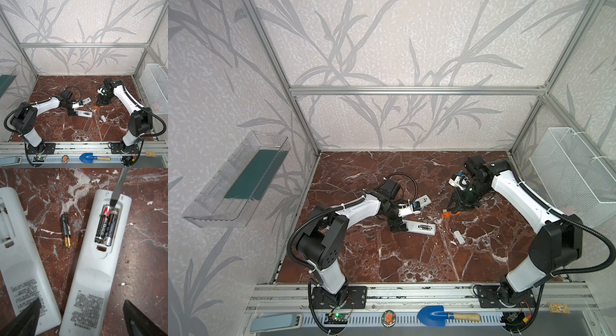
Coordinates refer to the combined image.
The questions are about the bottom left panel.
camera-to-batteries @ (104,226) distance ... 12 centimetres
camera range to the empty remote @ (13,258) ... 11 centimetres
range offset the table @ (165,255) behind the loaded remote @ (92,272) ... 2 centimetres
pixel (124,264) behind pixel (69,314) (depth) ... 2 centimetres
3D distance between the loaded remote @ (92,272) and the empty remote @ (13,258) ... 10 centimetres
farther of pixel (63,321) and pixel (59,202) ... pixel (59,202)
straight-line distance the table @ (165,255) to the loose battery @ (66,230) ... 14 centimetres
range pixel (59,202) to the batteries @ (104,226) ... 8 centimetres
